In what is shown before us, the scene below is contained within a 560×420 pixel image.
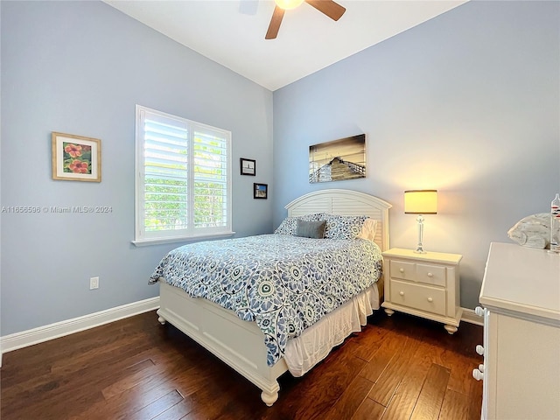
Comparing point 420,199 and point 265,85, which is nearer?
point 420,199

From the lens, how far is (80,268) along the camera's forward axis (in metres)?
2.31

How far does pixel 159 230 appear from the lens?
284 cm

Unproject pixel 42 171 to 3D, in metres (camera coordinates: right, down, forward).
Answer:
(-2.10, -0.34, 2.11)

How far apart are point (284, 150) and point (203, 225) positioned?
185 cm

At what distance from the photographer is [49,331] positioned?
2.13 meters

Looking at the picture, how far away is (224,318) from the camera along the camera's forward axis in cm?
171

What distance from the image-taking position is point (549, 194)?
2.03m

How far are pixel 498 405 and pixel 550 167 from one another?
90.6 inches

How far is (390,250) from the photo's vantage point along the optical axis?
2654 millimetres

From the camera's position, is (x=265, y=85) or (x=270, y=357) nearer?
(x=270, y=357)

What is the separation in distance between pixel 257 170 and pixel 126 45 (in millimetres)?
2206

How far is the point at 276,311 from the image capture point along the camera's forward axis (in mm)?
1411

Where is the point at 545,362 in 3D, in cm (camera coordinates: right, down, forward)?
(72, 41, 65)

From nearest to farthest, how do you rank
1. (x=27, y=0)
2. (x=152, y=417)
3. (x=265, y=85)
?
(x=152, y=417) < (x=27, y=0) < (x=265, y=85)

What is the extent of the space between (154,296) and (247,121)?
2.81 meters

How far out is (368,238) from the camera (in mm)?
2824

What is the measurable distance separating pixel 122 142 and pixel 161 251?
129 centimetres

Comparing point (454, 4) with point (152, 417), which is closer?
point (152, 417)

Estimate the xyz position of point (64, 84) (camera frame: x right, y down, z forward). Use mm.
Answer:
(-1988, -1158, 2205)

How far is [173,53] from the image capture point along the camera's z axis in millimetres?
2975

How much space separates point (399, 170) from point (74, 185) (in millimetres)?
3435

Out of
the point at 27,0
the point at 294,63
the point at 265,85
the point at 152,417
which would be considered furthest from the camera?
the point at 265,85
